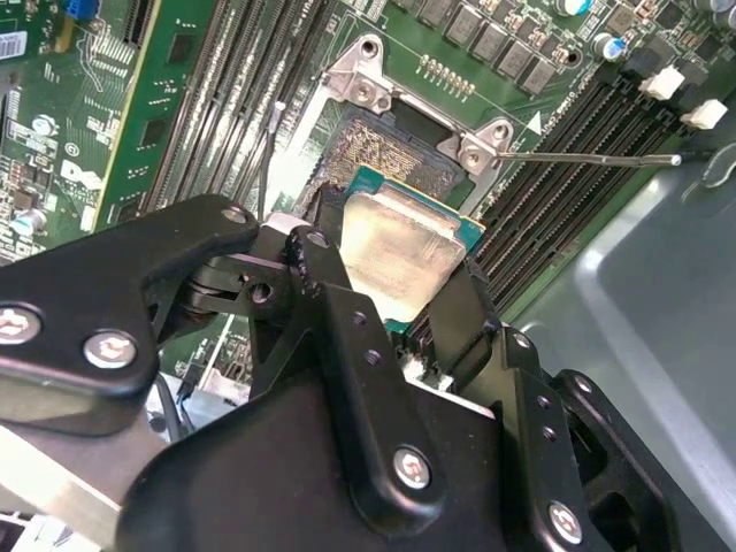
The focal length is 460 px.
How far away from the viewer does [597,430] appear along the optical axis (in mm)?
101

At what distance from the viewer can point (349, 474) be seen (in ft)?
0.207

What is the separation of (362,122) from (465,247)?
0.060 meters

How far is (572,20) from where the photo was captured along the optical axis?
0.484 feet

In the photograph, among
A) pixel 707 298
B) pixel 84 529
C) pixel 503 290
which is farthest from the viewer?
pixel 503 290

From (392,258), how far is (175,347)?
14.2 cm

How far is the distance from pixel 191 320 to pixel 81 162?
12.3 centimetres

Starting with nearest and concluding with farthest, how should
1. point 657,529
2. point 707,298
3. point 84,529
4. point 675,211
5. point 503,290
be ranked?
point 84,529, point 657,529, point 707,298, point 675,211, point 503,290

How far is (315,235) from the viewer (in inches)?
4.48

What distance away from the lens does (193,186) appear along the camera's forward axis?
18.0 centimetres

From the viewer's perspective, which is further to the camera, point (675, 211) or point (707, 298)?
point (675, 211)

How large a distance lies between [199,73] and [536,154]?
0.399ft

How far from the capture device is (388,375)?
7.6 cm

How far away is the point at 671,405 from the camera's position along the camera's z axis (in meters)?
0.135

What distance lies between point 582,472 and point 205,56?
6.46 inches

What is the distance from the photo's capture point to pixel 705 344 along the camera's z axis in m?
0.135

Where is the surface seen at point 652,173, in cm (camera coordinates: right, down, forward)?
(11.2, -3.9, 17.6)

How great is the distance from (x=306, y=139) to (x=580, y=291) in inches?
5.00

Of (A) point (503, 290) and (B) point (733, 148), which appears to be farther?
(A) point (503, 290)

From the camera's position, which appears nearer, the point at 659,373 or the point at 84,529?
the point at 84,529

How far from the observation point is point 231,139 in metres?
0.170

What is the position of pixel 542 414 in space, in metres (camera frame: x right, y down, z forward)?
(0.035, 0.028, 0.089)

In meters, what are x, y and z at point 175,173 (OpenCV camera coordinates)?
(-0.073, -0.039, 0.175)
